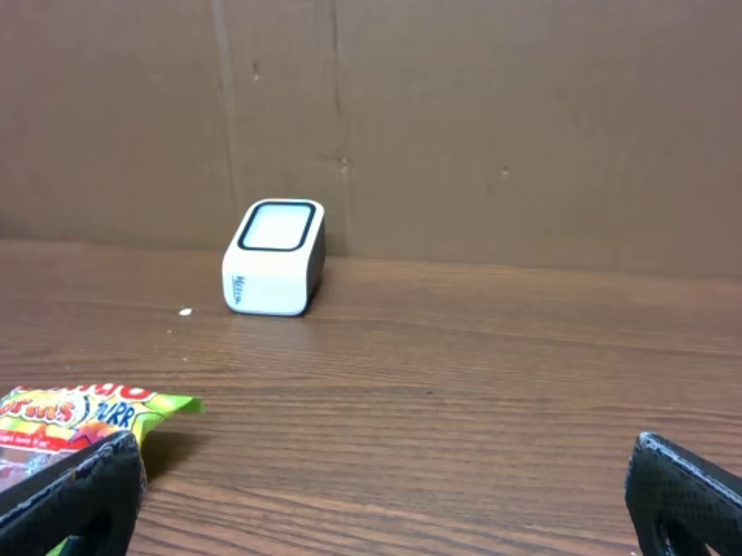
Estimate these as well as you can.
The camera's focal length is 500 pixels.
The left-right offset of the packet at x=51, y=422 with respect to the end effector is 21 cm to the left.
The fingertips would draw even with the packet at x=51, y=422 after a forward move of 17 cm.
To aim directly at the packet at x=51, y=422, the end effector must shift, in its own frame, down.
